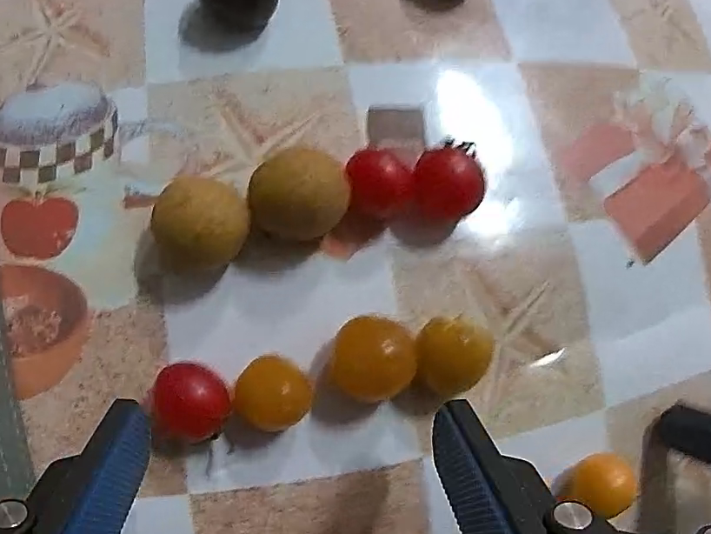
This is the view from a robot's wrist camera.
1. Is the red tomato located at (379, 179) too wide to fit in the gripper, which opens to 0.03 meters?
No
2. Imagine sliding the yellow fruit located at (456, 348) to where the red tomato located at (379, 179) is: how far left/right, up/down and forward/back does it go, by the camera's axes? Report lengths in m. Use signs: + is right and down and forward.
[-0.019, -0.045, 0.010]
